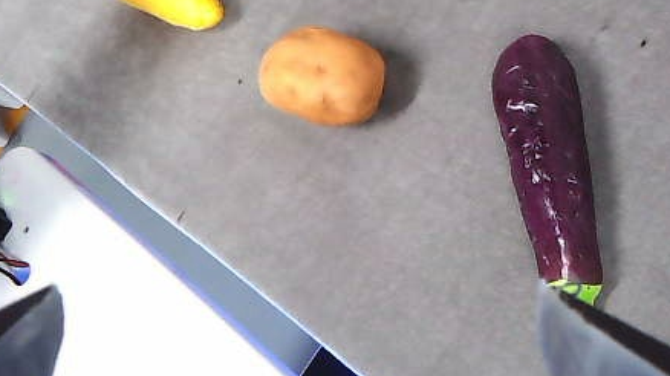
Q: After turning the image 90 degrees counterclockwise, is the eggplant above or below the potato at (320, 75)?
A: Above
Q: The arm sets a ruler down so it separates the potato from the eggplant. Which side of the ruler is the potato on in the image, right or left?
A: Left
